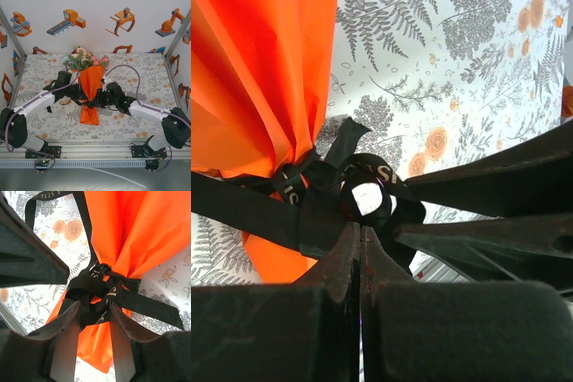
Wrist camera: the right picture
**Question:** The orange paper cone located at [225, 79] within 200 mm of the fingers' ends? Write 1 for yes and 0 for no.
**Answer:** 1

